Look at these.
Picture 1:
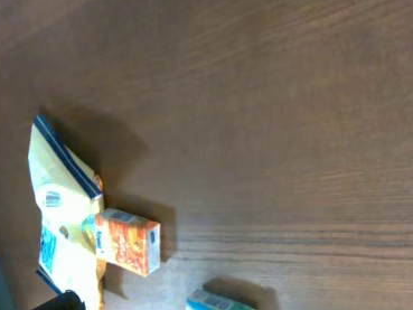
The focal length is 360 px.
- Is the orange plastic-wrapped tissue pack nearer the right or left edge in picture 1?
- Left.
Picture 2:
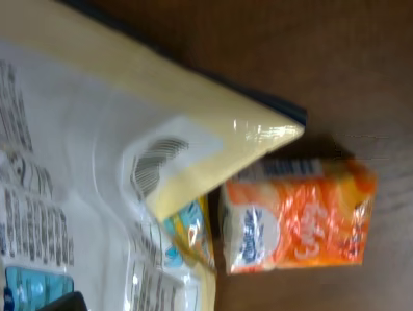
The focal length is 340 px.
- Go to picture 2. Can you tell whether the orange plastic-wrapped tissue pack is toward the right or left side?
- Right.
